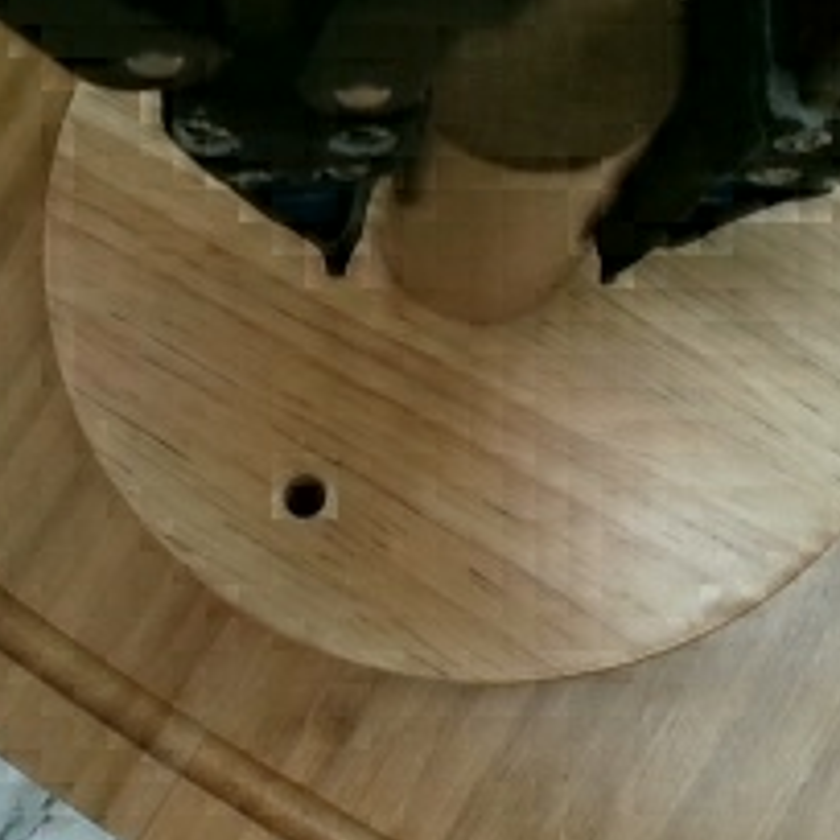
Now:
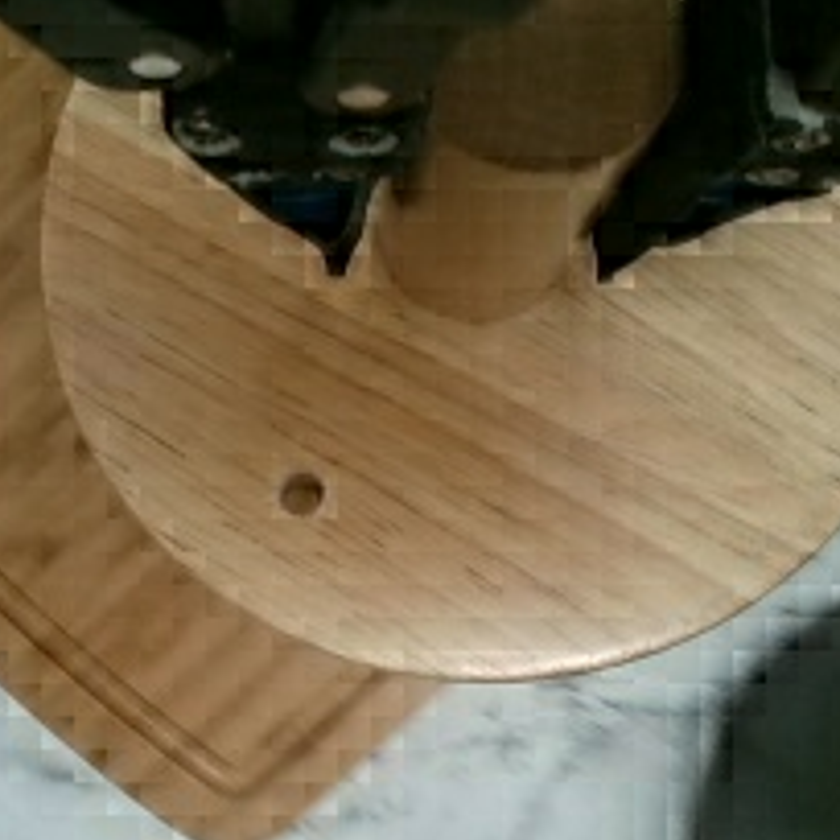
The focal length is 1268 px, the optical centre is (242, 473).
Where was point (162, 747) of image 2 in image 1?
out of view
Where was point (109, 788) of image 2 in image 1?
out of view
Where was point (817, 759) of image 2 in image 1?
out of view
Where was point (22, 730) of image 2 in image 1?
out of view
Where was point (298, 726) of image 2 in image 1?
out of view
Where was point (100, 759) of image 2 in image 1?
out of view
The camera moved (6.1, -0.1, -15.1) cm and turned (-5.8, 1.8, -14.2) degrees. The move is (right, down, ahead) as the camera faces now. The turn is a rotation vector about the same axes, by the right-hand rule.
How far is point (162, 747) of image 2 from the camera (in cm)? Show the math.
In image 1: out of view, so can't triangulate
Depth ≈ 37.7 cm
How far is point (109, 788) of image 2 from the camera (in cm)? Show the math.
In image 1: out of view, so can't triangulate
Depth ≈ 39.3 cm
